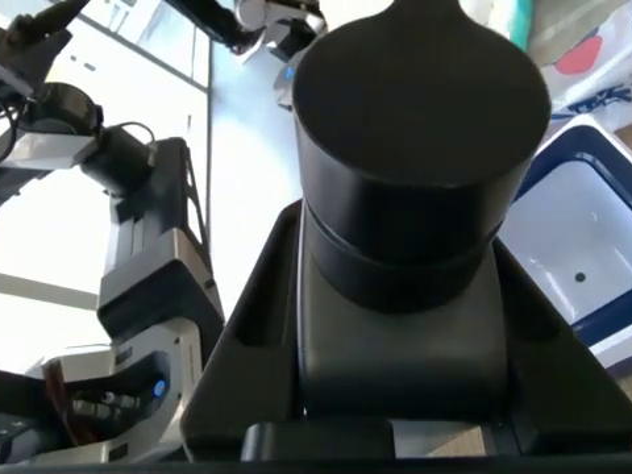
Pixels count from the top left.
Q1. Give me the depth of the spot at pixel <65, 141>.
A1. 55.7 cm.

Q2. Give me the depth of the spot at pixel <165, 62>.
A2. 288.6 cm.

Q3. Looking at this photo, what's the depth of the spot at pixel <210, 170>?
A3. 244.3 cm.

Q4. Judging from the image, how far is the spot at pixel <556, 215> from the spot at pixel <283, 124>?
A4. 187.9 cm.

